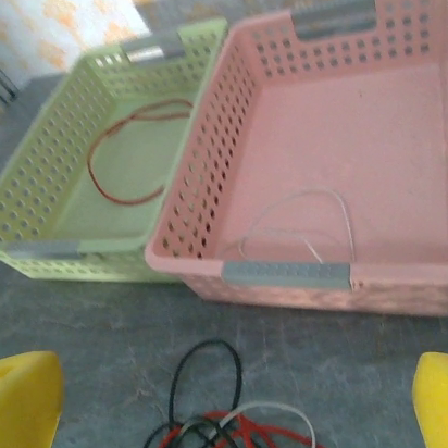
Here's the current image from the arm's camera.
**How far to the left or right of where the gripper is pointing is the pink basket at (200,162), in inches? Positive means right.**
-1.3

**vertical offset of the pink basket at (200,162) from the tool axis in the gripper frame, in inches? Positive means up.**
-2.0

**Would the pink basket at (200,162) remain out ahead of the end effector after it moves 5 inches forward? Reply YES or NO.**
YES

